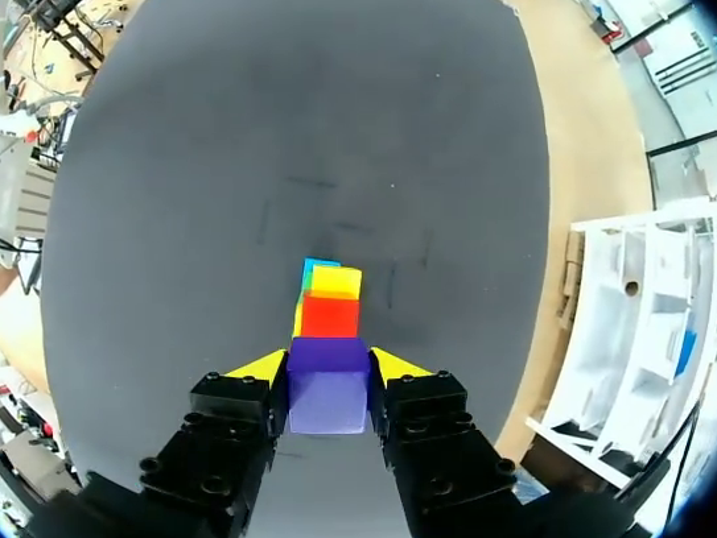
1. In this picture, how far from the camera is the purple cube located at (328, 397)? Tell me briefly.
4.0 in, roughly.
2. Tell me whether point (497, 99) is closer to the camera than point (108, 215). True or false?
False.
3. Depth of point (427, 99) from the viewer? Tell me briefly.
Maybe 10.6 in.
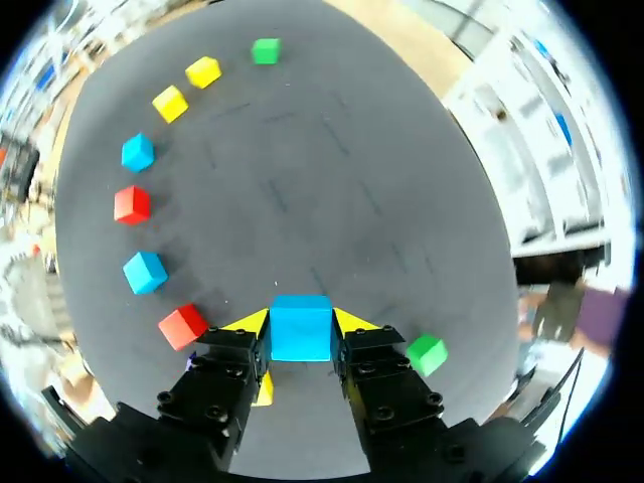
4. In this picture, how far from the camera is the green cube located at (426, 352)? Tell me briefly.
6.4 in, roughly.
5. Tell me whether point (435, 163) is closer to the camera than the blue cube located at (300, 323). True or false?
False.
6. Depth of point (136, 210) from the viewer? Tell me briefly.
Maybe 6.2 in.
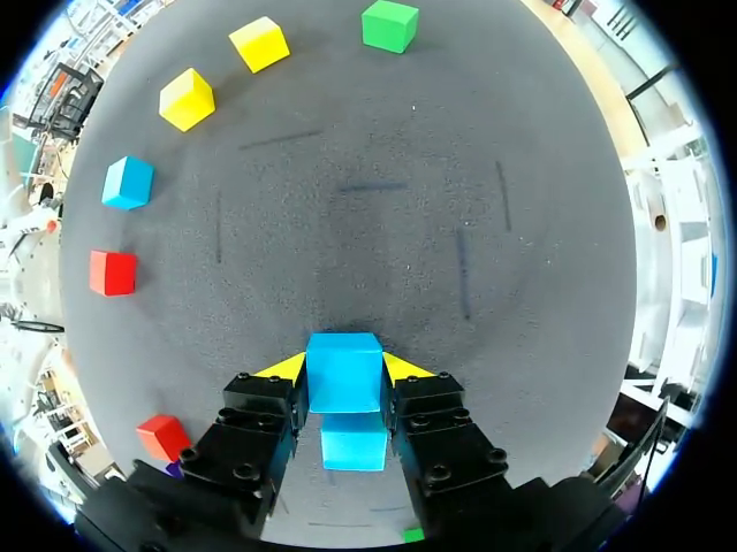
7. In this picture, how far from the camera is point (450, 372)? Tell me briefly.
4.5 in, roughly.
8. Tell me whether the blue cube located at (343, 374) is closer to the camera than point (440, 258). True or false?
True.
9. Depth of point (396, 182) from the viewer? Tell me briefly.
Maybe 4.5 in.
